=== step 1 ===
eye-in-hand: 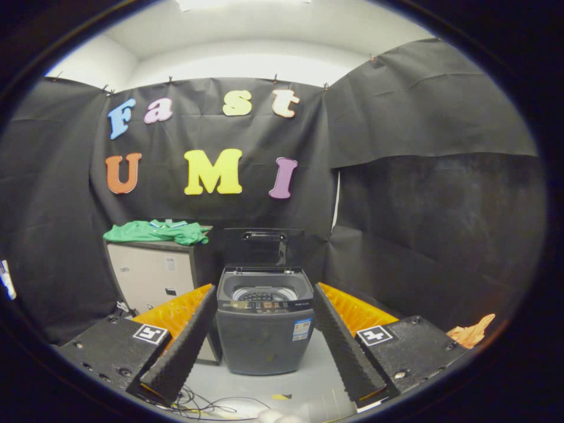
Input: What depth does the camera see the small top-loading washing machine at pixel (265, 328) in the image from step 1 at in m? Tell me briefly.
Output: 0.537 meters or so.
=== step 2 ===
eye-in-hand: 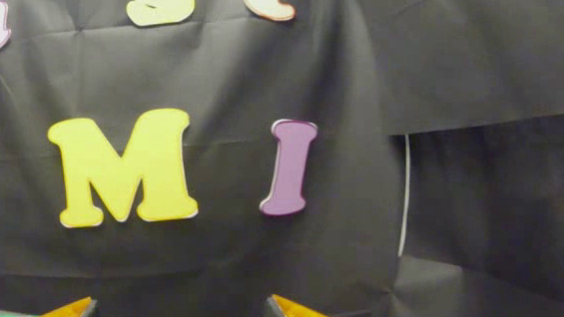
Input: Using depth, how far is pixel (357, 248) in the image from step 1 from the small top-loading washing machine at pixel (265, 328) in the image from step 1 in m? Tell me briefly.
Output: It's about 0.704 meters.
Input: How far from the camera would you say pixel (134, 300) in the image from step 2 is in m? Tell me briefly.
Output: Approximately 0.725 meters.
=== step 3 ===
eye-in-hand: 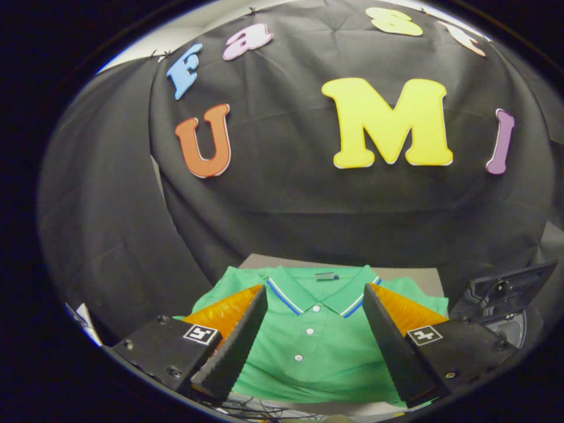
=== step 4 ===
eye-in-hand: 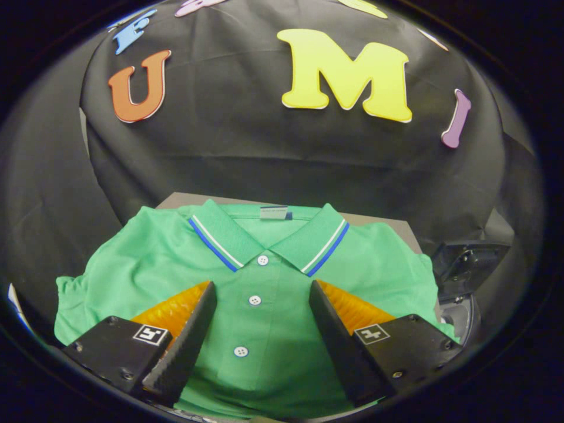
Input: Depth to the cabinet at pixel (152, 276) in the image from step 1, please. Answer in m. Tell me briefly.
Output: It's about 0.524 meters away.
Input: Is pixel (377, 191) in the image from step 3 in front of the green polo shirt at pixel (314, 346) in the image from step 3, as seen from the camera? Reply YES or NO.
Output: NO
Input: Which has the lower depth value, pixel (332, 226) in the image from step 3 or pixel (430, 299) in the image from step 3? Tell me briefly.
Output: Pretty sure it's pixel (430, 299) in the image from step 3.
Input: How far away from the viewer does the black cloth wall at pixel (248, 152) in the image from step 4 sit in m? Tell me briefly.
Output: Looks like 0.518 meters.
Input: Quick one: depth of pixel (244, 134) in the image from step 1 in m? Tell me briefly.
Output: Pixel (244, 134) in the image from step 1 sits about 1.081 meters away.
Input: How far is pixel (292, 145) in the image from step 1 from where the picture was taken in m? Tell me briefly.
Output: That's 1.154 meters.
